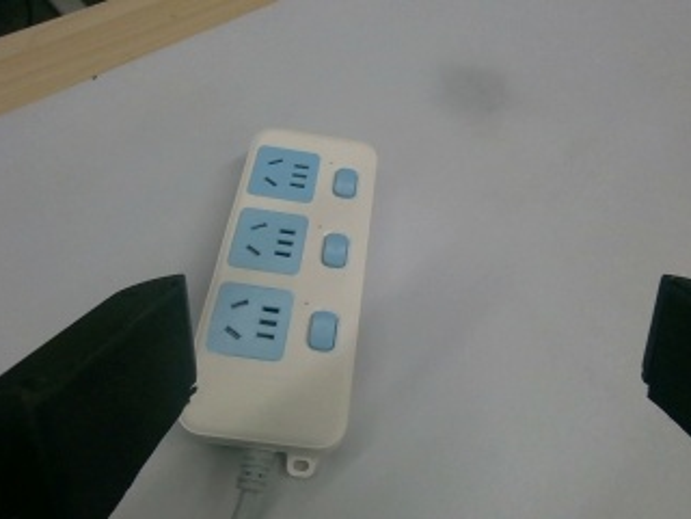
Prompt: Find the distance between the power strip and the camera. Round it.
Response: 22 cm

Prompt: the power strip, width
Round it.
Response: 7 cm

